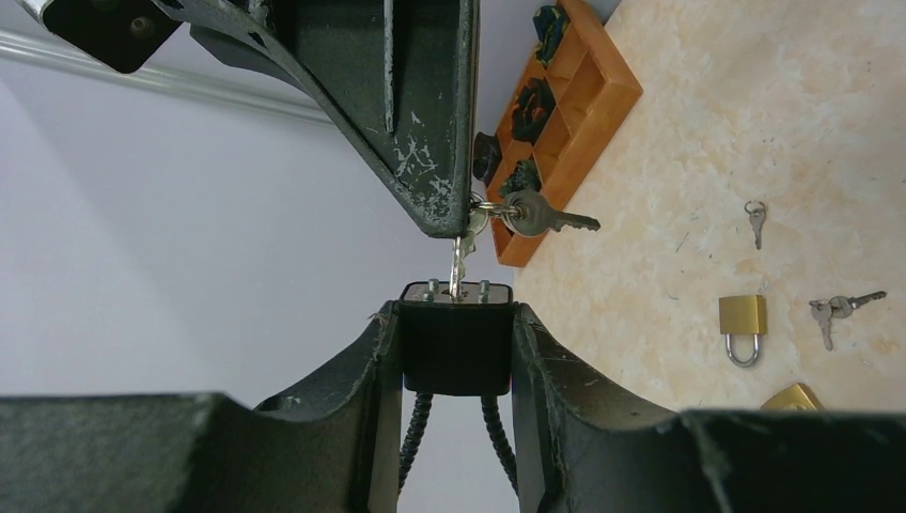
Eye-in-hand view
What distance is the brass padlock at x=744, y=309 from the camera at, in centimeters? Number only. 36.8
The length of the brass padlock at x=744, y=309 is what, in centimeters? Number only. 5.9
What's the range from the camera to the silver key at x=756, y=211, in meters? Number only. 0.381
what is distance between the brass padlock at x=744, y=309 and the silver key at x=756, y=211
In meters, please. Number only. 0.084
